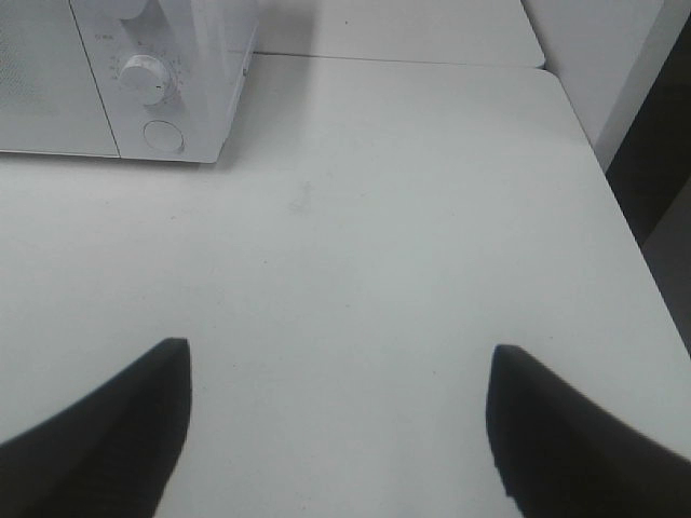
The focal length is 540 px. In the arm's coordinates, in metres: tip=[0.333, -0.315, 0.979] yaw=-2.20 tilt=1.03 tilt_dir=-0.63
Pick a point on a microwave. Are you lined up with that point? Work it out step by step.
Microwave: at (106, 78)
Spot straight below the gripper: below the picture
Error right in the picture ≈ -0.194 m
Error up in the picture ≈ 0.343 m
Picture right, in the arm's axes = (cos(yaw), sin(yaw)) = (cos(-2.20), sin(-2.20)) = (-0.589, -0.808)
Picture up, in the arm's axes = (-sin(yaw), cos(yaw)) = (0.808, -0.589)
Move = error right · picture right + error up · picture up = -0.194 · (-0.589, -0.808) + 0.343 · (0.808, -0.589) = (0.391, -0.045) m
Target = tip + move = (0.333, -0.315) + (0.391, -0.045) = (0.724, -0.360) m
Length of the move = √(0.391² + (-0.045)²) = 0.394 m
Lined up (within 0.02 m)? 0.394 ≥ 0.02, so no
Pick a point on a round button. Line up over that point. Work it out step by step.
Round button: at (162, 135)
Spot straight below the gripper: below the picture
Error right in the picture ≈ -0.159 m
Error up in the picture ≈ 0.336 m
Picture right, in the arm's axes = (cos(yaw), sin(yaw)) = (cos(-2.20), sin(-2.20)) = (-0.589, -0.808)
Picture up, in the arm's axes = (-sin(yaw), cos(yaw)) = (0.808, -0.589)
Move = error right · picture right + error up · picture up = -0.159 · (-0.589, -0.808) + 0.336 · (0.808, -0.589) = (0.365, -0.069) m
Target = tip + move = (0.333, -0.315) + (0.365, -0.069) = (0.698, -0.384) m
Length of the move = √(0.365² + (-0.069)²) = 0.371 m
Lined up to begin with (within 0.02 m)? 0.371 ≥ 0.02, so no
